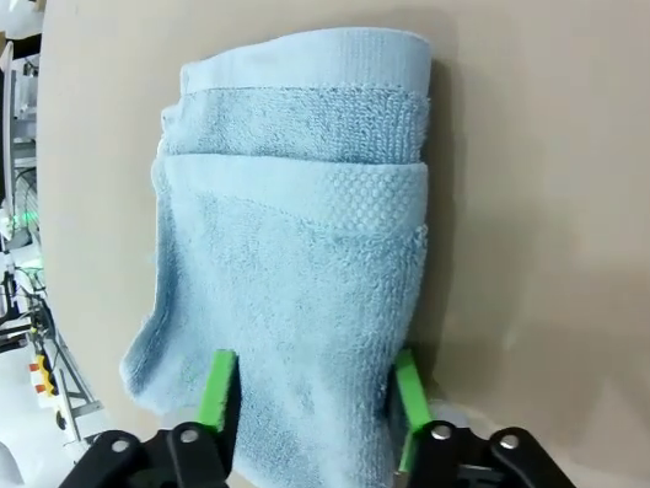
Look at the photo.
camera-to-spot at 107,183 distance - 36.0 cm
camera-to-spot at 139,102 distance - 28.7 cm
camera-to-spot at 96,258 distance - 42.1 cm
